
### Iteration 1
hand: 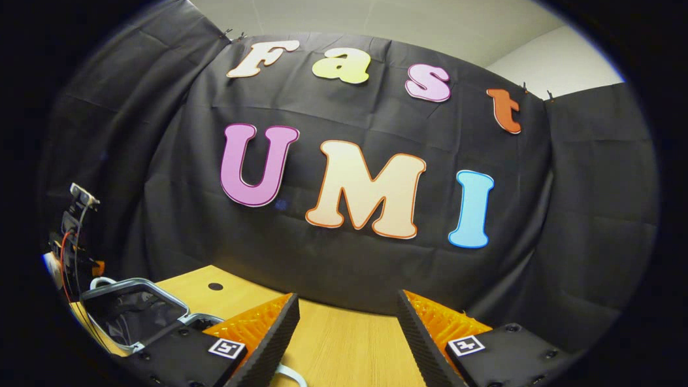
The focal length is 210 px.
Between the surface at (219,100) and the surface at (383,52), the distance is eighty-two centimetres.

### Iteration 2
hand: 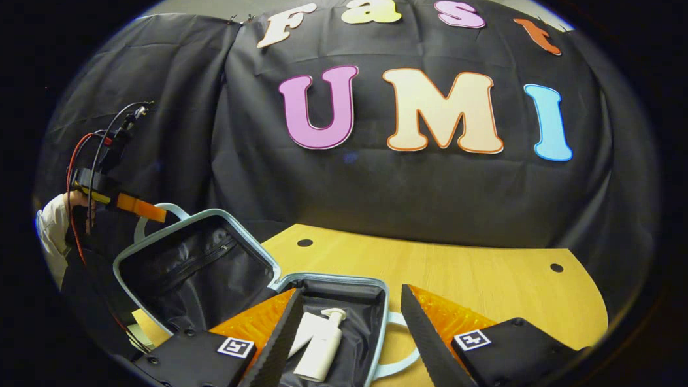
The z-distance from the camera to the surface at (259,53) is seventy-two centimetres.
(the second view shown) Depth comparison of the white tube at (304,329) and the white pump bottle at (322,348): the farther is the white tube.
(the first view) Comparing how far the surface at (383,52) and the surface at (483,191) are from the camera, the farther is the surface at (383,52).
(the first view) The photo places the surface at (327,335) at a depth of fifty centimetres.
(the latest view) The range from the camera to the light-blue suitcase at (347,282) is forty-one centimetres.
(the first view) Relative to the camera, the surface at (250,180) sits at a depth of seventy centimetres.
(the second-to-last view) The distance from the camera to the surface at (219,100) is seventy-three centimetres.
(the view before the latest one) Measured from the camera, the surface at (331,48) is eighty centimetres away.
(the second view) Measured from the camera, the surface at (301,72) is sixty-eight centimetres away.
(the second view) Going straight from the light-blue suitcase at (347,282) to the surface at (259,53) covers one hundred ten centimetres.
